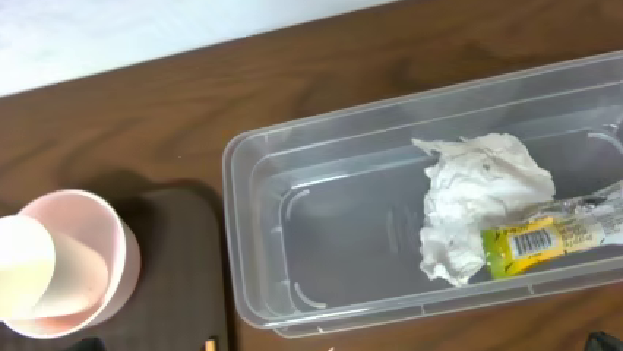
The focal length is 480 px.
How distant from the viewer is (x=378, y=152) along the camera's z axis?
0.39 metres

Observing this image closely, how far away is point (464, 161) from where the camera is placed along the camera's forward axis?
0.36 metres

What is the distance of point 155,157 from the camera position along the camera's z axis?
458 mm

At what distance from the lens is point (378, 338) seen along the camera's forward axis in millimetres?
362

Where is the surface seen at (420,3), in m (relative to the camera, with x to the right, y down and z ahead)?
(0.105, -0.165, 0.461)

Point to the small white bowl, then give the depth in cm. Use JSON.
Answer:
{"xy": [48, 265], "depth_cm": 33.9}

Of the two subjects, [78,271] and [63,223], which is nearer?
[78,271]

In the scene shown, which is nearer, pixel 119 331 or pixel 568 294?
pixel 568 294

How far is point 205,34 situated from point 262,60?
0.202 ft

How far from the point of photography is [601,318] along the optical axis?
33.6 centimetres

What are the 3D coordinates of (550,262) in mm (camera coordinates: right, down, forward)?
(180, 65, 343)

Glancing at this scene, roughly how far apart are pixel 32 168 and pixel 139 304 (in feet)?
0.62

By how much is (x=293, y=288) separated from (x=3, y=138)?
13.65 inches

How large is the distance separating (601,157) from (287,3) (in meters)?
0.31

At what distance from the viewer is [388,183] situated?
39.9 centimetres

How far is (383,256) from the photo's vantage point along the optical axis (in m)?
0.38

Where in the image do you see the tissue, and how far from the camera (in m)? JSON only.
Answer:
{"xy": [478, 193], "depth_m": 0.358}

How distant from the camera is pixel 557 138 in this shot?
1.256ft

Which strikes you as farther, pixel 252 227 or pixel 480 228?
pixel 480 228

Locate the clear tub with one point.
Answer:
(309, 249)
